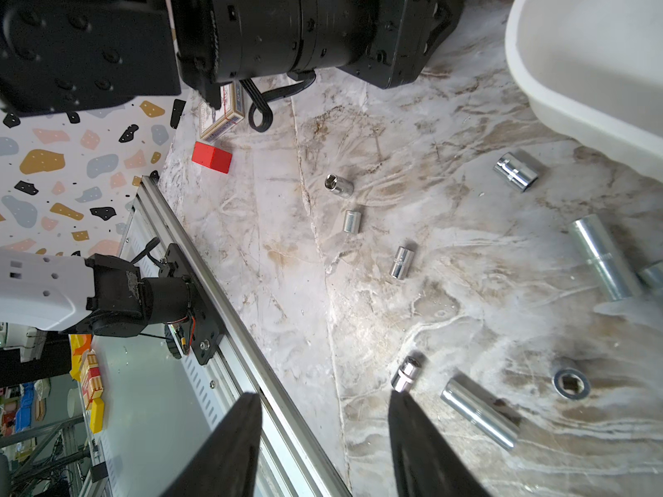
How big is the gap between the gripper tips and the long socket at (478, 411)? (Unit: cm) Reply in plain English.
Straight-line range from the fingertips to the long socket at (478, 411): 15.0 cm.
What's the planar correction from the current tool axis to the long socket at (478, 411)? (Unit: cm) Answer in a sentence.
The in-plane displacement from the gripper axis to the long socket at (478, 411) amounts to 10.3 cm right and 9.1 cm down.
